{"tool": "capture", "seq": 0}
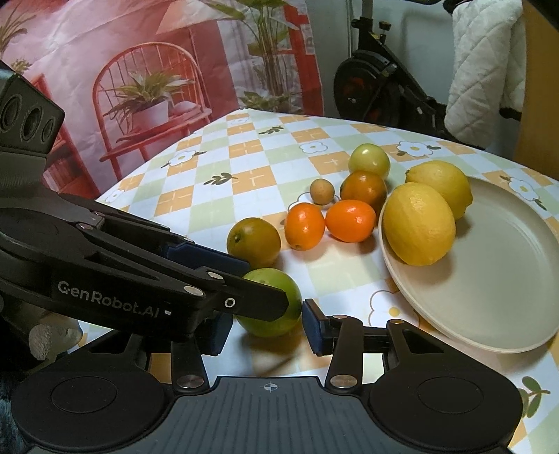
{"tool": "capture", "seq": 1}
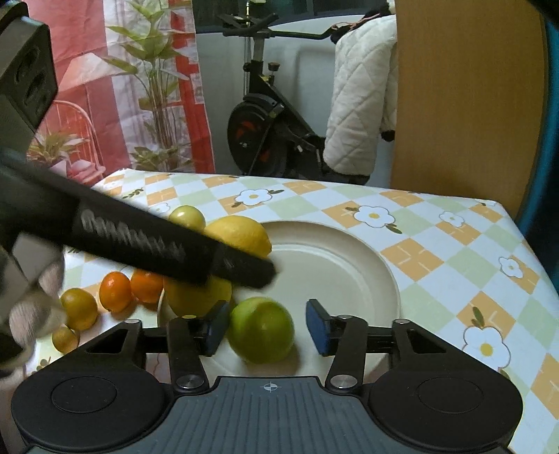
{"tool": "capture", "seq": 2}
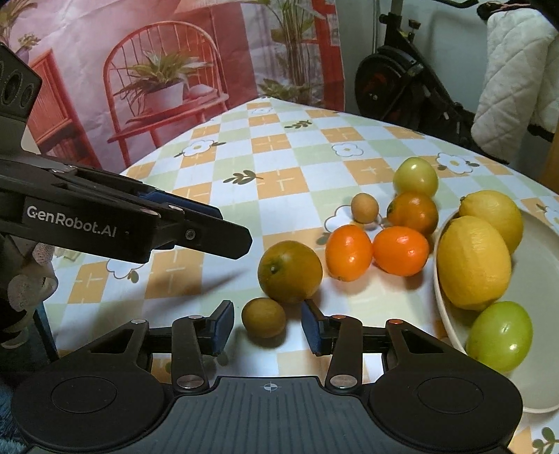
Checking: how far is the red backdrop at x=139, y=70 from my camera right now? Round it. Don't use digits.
sixty-three centimetres

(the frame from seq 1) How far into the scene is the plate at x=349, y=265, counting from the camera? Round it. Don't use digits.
twenty-three centimetres

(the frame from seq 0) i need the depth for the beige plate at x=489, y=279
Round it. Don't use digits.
fifteen centimetres

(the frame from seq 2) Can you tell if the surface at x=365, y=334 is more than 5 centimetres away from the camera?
yes

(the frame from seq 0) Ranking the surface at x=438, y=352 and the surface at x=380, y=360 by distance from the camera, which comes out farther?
the surface at x=380, y=360

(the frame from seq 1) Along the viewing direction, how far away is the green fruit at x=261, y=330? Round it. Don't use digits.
fifteen centimetres

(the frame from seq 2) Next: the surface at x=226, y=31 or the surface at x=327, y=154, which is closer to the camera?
the surface at x=327, y=154

